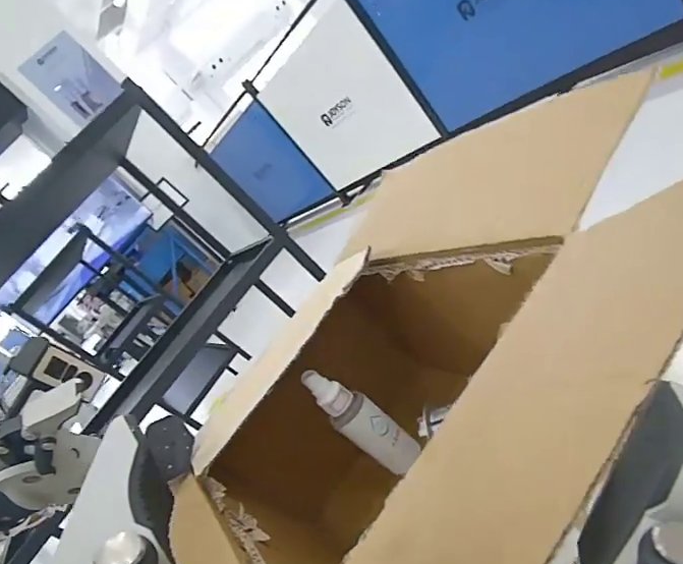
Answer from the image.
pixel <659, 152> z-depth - 162.3 centimetres
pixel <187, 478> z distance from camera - 39.5 centimetres
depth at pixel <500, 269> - 31.6 centimetres
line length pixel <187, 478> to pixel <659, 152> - 183.1 centimetres
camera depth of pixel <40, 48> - 351.0 centimetres
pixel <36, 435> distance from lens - 33.7 centimetres
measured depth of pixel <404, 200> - 45.9 centimetres
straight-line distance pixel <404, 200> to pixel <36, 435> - 33.4 centimetres
